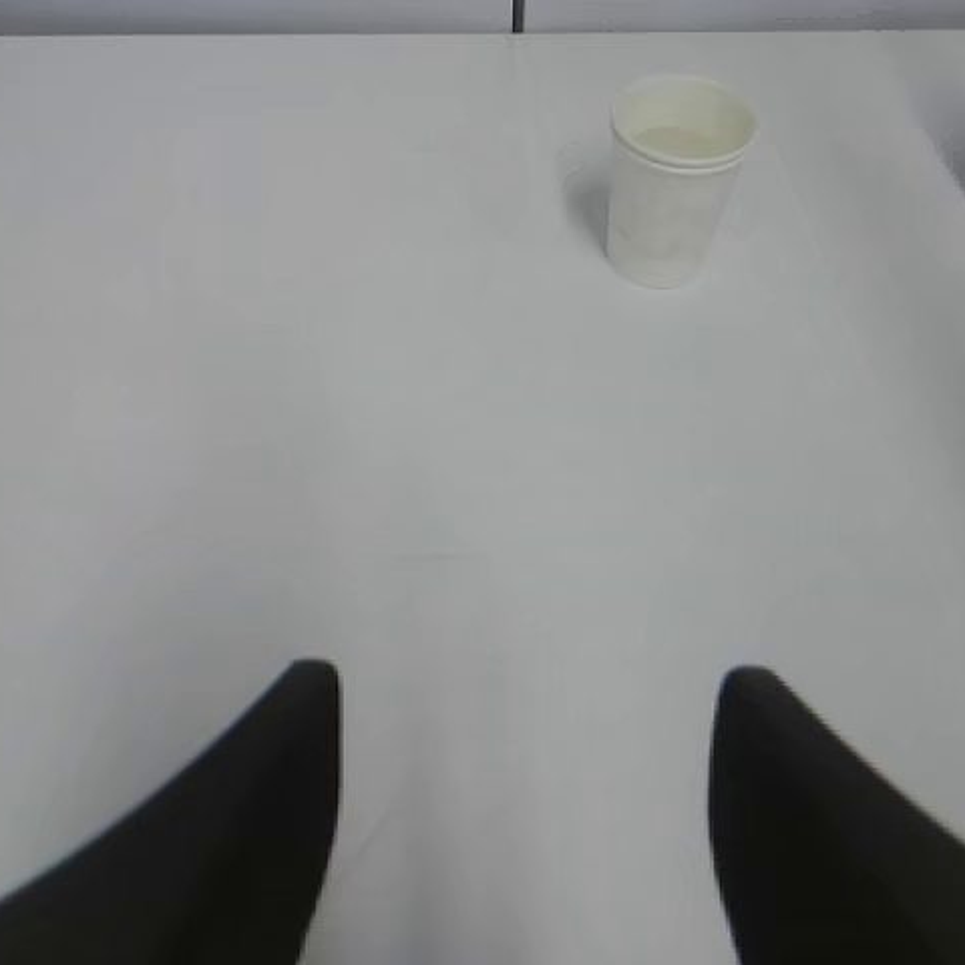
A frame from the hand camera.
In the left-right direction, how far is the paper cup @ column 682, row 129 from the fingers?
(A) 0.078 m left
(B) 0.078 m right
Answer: B
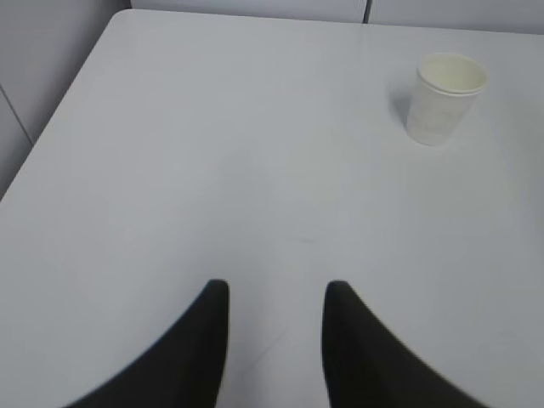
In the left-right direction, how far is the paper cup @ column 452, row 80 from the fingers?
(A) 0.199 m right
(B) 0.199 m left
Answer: A
